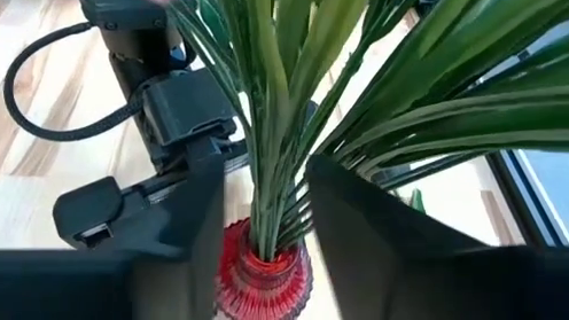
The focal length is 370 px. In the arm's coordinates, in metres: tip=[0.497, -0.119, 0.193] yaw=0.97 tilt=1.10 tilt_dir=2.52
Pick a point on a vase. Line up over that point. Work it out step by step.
Vase: pixel (263, 289)
Spot straight below the gripper: (250, 281)
Error right in the image ≈ 0.007 m
Error up in the image ≈ -0.003 m
Image right, in the arm's axes = (cos(yaw), sin(yaw)) = (cos(0.97), sin(0.97)) = (0.565, 0.825)
Image up, in the arm's axes = (-sin(yaw), cos(yaw)) = (-0.825, 0.565)
Move = error right × image right + error up × image up = 0.007 × (0.565, 0.825) + (-0.003) × (-0.825, 0.565) = (0.006, 0.004) m
New position = tip + move = (0.497, -0.119) + (0.006, 0.004) = (0.503, -0.115) m
Distance to move = √(0.006² + 0.004²) = 0.007 m
Already lined up (within 0.02 m)? 0.007 < 0.02, so yes
